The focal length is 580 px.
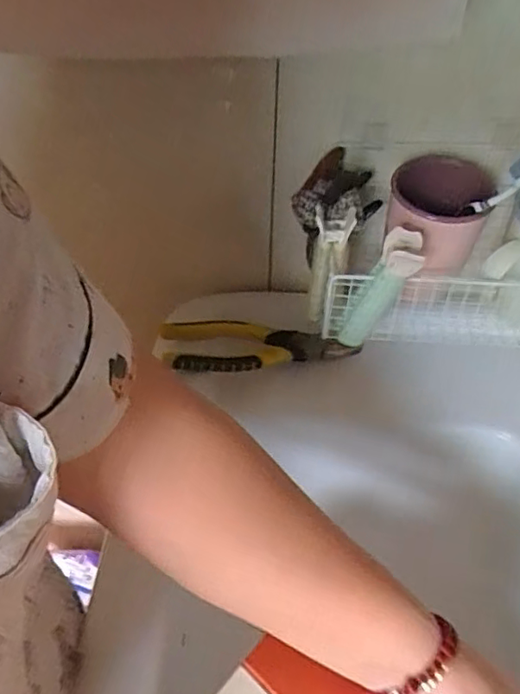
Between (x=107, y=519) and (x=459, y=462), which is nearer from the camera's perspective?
(x=107, y=519)

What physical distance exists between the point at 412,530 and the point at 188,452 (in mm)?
329

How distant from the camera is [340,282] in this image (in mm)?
451

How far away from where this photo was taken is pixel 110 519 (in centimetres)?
29.6

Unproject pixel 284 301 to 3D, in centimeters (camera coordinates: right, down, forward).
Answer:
(2.5, -4.8, 60.3)

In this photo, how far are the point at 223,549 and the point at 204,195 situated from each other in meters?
0.363

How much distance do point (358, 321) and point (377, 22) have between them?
0.714 ft

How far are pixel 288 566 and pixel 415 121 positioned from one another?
36.2 centimetres

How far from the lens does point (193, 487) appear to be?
0.289 metres

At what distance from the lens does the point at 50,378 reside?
0.754 ft

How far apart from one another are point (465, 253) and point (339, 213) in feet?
0.343

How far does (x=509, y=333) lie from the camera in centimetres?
50.2

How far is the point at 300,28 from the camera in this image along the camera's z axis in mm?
344

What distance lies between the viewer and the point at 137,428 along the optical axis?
0.907 feet

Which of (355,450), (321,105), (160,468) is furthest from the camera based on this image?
(355,450)

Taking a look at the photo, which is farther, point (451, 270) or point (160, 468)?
point (451, 270)

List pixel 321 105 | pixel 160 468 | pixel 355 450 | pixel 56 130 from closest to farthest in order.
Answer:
pixel 160 468, pixel 321 105, pixel 56 130, pixel 355 450

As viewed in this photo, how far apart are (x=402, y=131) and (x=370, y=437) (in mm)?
277

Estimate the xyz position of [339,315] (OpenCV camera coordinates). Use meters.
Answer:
(0.066, -0.026, 0.486)

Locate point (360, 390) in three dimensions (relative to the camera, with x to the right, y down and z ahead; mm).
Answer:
(97, 42, 561)

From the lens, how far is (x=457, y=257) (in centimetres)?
46.6

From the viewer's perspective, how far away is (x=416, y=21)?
0.307m

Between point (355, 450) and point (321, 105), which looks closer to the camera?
point (321, 105)
